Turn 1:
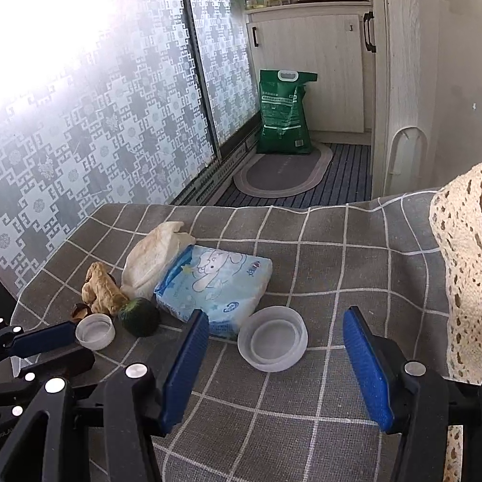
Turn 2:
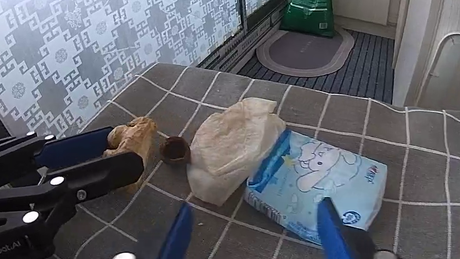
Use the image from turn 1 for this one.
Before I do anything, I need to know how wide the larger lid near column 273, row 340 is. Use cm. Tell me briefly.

I'd estimate 4.1 cm.

